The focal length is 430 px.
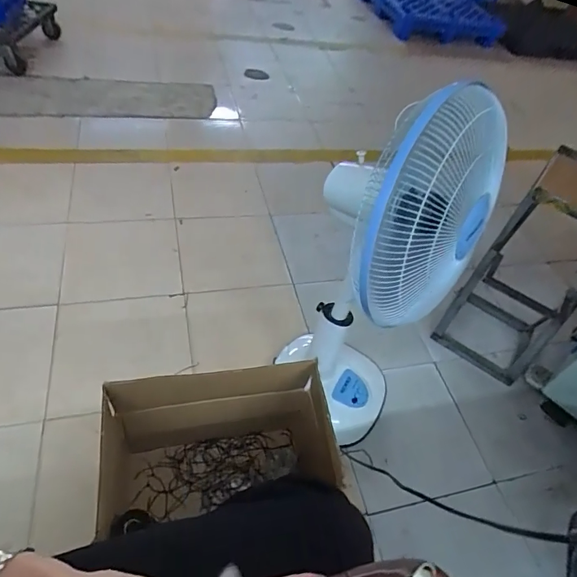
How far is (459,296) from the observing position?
1451 millimetres

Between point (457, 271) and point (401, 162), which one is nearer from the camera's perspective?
point (401, 162)

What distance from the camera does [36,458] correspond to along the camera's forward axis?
110.4cm

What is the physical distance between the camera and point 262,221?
5.774ft

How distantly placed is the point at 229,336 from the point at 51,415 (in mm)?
567

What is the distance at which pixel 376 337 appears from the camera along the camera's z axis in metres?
1.438

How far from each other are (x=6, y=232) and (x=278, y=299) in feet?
3.450

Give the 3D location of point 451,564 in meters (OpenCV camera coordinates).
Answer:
(0.402, 0.680, 1.049)

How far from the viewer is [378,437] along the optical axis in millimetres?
1256

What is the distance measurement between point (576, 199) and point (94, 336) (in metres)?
1.601

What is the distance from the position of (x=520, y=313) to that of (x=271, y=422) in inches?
38.46

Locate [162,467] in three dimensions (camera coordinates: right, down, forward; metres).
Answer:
(-0.334, 0.474, 1.127)

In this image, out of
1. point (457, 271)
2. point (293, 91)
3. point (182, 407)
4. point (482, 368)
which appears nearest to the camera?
point (457, 271)

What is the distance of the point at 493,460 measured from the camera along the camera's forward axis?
4.235ft

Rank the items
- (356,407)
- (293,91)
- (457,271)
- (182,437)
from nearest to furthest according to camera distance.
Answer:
(457,271), (182,437), (356,407), (293,91)

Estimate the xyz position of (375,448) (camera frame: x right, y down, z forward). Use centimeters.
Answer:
(25.1, 46.1, 122.9)

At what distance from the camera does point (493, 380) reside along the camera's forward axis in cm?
144.1

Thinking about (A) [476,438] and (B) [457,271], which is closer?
(B) [457,271]

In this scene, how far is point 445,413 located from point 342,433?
35.5 centimetres

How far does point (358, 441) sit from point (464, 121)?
919 mm

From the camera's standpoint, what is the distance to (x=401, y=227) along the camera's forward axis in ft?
1.983

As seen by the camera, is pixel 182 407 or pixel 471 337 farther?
pixel 471 337

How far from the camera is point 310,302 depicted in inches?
58.37
